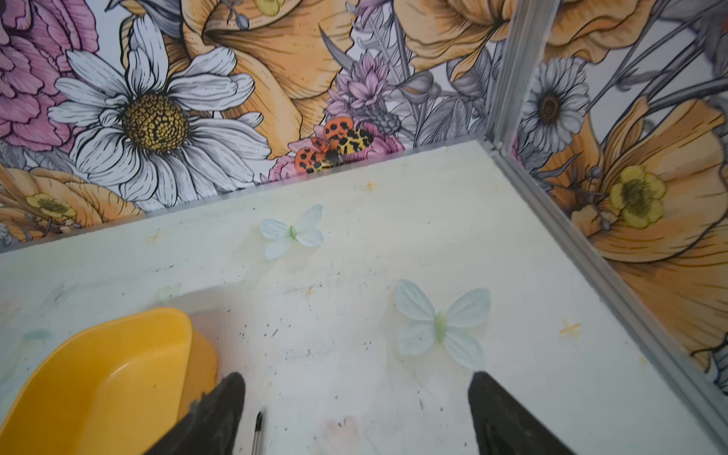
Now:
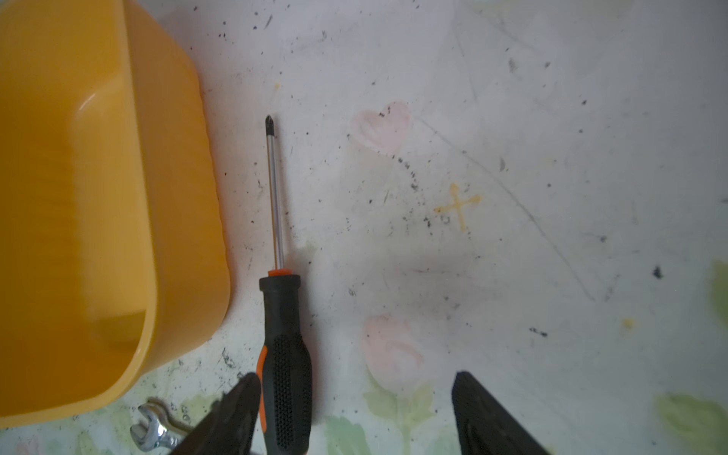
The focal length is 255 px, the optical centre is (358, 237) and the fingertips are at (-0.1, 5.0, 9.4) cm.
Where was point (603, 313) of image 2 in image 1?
out of view
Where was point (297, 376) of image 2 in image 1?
out of view
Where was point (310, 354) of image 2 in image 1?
out of view
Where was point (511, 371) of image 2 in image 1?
out of view
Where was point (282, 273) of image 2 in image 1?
out of view
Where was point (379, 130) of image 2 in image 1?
[337, 438]
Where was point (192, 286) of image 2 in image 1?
out of view
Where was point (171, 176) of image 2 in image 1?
out of view
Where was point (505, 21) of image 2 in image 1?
[416, 371]
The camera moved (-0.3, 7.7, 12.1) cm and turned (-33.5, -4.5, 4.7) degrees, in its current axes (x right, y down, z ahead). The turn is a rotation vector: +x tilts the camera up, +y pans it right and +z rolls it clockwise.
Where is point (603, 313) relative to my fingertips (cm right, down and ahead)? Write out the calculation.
Match in image 1: out of view, so can't triangulate
Depth by eye: about 12.4 cm
Right of the camera: about 12.0 cm
Down from the camera: about 3.4 cm
Offset = (right, down, depth) - fingertips = (12.0, 3.4, 12.4) - (-0.1, 5.0, 9.4) = (12.1, -1.6, 3.0) cm
Between the fingers? no
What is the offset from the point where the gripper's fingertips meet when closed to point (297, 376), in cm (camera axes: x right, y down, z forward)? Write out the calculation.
Match in image 1: out of view, so can't triangulate
Depth by eye: about 13.9 cm
Right of the camera: about -3.3 cm
Down from the camera: about 7.1 cm
Offset = (right, down, depth) - fingertips = (-3.3, 7.1, 13.9) - (-0.1, 5.0, 9.4) = (-3.2, 2.1, 4.5) cm
Between the fingers? no
